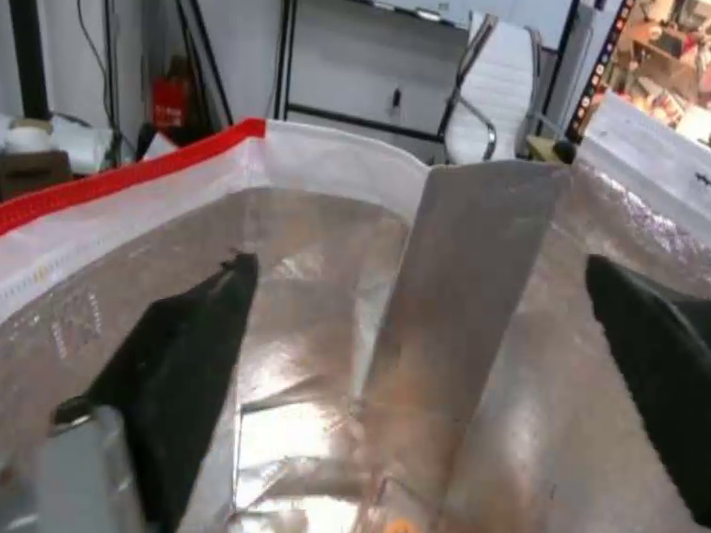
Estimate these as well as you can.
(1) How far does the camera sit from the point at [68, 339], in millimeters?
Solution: Maybe 191 mm.
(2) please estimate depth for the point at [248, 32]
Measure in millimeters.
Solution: Estimated at 2657 mm.
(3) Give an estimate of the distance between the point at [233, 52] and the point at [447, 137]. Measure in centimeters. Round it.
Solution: About 132 cm, straight-line.
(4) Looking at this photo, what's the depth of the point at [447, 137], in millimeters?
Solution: 2202 mm.
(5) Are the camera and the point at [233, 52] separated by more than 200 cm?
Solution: Yes
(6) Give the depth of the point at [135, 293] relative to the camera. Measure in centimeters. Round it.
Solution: Roughly 21 cm.
